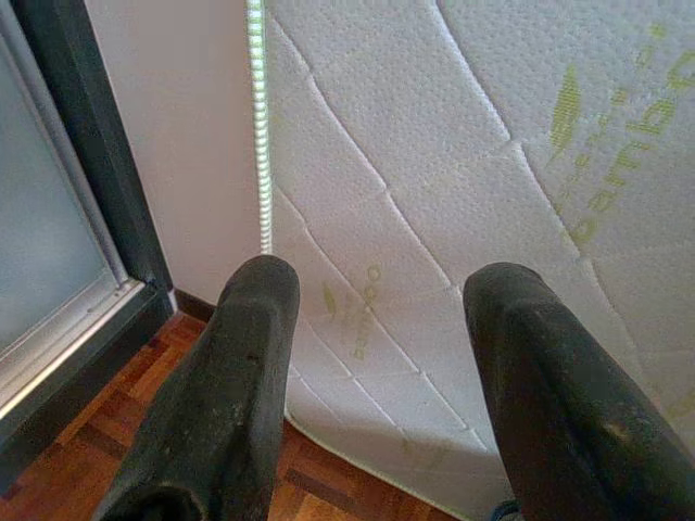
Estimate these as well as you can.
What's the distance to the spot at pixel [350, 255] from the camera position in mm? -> It's roughly 413 mm from the lens.
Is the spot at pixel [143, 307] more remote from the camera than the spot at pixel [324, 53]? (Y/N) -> Y
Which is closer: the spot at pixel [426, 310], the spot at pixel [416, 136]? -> the spot at pixel [416, 136]
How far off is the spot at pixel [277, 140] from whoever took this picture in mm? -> 360 mm from the camera.
